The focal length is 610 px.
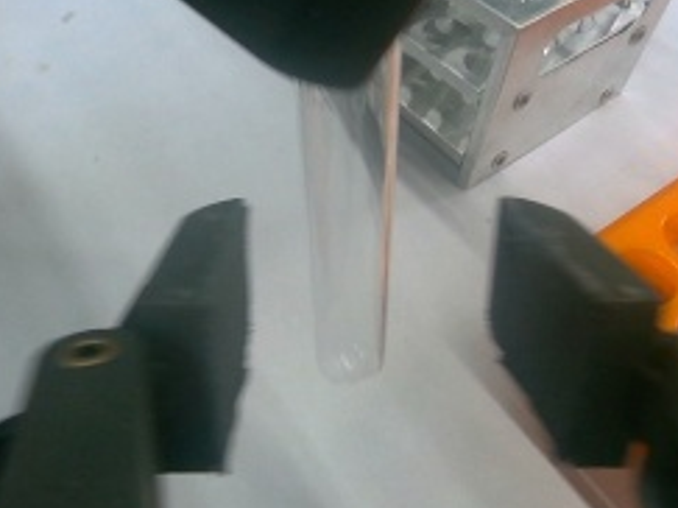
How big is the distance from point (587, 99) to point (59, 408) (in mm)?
253

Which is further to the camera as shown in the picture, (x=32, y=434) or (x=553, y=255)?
(x=553, y=255)

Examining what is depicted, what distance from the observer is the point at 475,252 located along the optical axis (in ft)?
0.746

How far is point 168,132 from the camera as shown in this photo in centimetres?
25.9

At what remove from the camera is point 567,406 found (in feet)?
0.271

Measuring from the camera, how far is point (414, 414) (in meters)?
0.190

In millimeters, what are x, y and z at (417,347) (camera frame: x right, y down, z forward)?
(26, 31, 203)

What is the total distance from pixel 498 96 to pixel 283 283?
0.098 metres

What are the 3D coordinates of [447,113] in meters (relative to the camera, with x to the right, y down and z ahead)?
(0.042, -0.055, 0.237)

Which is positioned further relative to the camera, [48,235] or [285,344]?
[48,235]

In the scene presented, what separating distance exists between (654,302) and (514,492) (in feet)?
0.397

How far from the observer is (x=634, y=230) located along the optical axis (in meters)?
0.172

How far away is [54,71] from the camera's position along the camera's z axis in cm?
28.0

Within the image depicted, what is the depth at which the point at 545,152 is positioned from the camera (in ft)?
0.850

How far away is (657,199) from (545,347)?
117 mm

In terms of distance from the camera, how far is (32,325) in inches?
8.03

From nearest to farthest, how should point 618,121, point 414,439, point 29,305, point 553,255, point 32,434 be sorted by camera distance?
1. point 32,434
2. point 553,255
3. point 414,439
4. point 29,305
5. point 618,121

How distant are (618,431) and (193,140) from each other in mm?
213

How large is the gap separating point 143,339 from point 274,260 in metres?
0.147

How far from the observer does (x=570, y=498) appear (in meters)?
0.177

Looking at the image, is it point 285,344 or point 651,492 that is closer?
point 651,492

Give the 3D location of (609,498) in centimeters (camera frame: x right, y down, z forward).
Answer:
(7.9, 7.1, 17.7)

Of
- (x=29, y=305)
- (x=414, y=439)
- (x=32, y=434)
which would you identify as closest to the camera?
(x=32, y=434)
